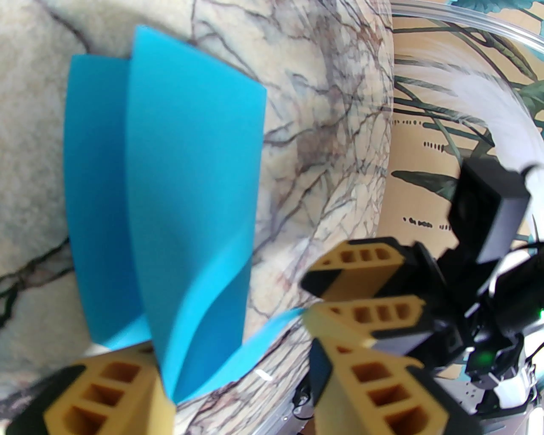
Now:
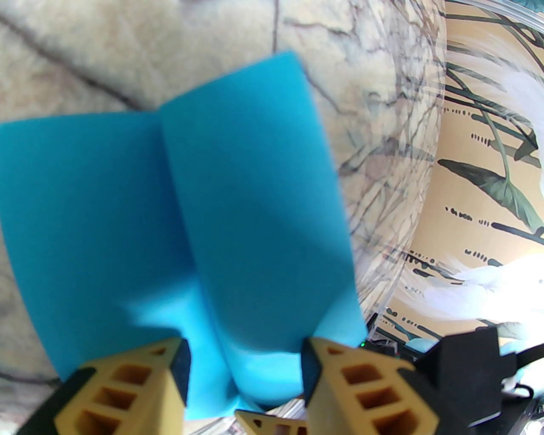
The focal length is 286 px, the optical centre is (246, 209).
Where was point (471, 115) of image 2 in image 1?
[423, 124]
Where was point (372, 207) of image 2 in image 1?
[312, 192]
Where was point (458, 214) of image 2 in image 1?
[417, 223]
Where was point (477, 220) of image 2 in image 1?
[438, 226]
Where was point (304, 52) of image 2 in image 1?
[221, 24]
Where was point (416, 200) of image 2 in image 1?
[369, 207]
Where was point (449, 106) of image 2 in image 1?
[399, 118]
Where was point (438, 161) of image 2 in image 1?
[392, 173]
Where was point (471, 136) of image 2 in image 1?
[423, 145]
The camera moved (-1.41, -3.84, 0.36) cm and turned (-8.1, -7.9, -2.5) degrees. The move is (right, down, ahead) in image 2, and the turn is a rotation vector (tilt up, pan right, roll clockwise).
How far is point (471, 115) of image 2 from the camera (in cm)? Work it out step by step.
Match in image 1: (423, 124)
Lens distortion: too large to triangulate
Depth by eye ≈ 44.0 cm
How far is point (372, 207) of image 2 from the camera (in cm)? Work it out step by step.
Match in image 1: (312, 192)
Lens distortion: too large to triangulate
Depth by eye ≈ 20.4 cm
